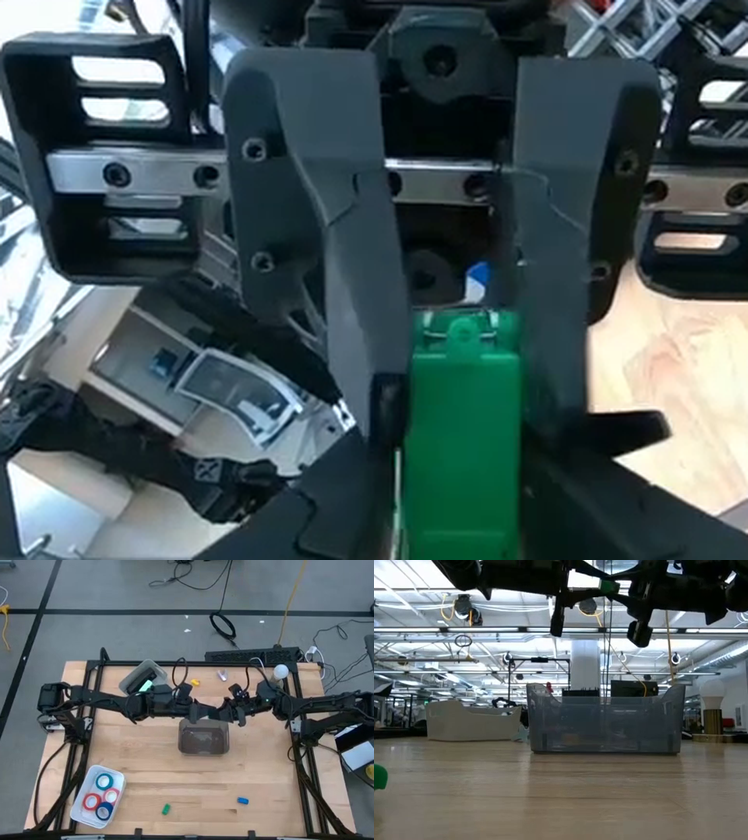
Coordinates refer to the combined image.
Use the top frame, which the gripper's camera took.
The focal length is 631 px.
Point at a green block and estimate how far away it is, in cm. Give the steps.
Location: (462, 437)
Edge pixels: (405, 444), (521, 448)
Size in the image = √((521 − 405)² + (448 − 444)²) = 116 px
Actual size ≈ 1.6 cm
Depth = focal length × actual size ÷ size in the image = 631 × 1.6 ÷ 116 = 8.7 cm
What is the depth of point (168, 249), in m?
0.160
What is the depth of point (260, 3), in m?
0.184
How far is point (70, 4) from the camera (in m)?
3.909
